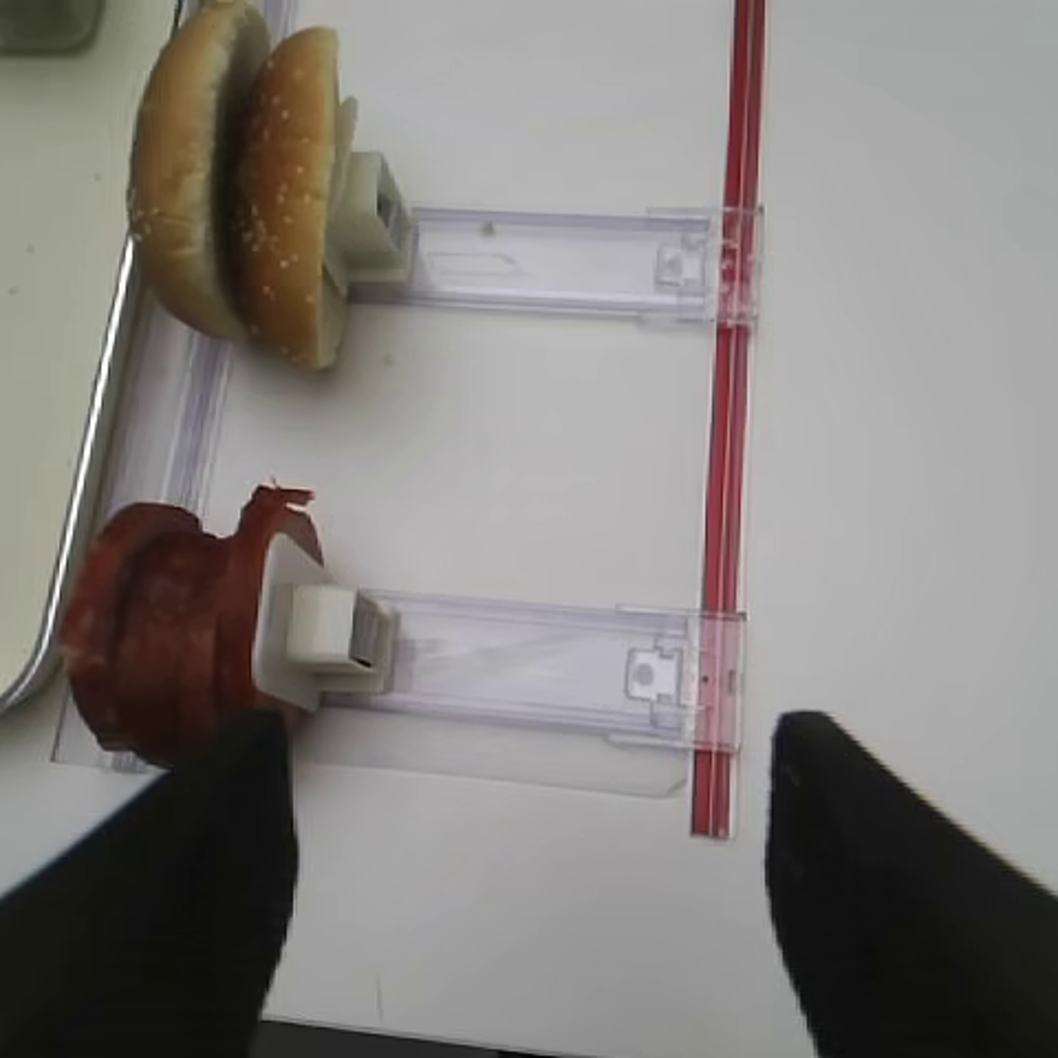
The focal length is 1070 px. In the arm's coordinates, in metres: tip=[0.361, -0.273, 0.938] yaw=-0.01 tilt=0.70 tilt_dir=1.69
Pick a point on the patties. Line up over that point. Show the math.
Patties: at (162, 627)
Going straight down, the gripper lands at: (600, 823)
Error right in the image ≈ -0.103 m
Error up in the image ≈ 0.045 m
Image right, in the arm's axes = (cos(yaw), sin(yaw)) = (cos(-0.01), sin(-0.01)) = (1.000, -0.010)
Image up, in the arm's axes = (-sin(yaw), cos(yaw)) = (0.010, 1.000)
Move = error right × image right + error up × image up = -0.103 × (1.000, -0.010) + 0.045 × (0.010, 1.000) = (-0.103, 0.046) m
New position = tip + move = (0.361, -0.273) + (-0.103, 0.046) = (0.258, -0.227) m
Distance to move = √((-0.103)² + 0.046²) = 0.113 m
Already lined up (within 0.02 m)? 0.113 ≥ 0.02, so no
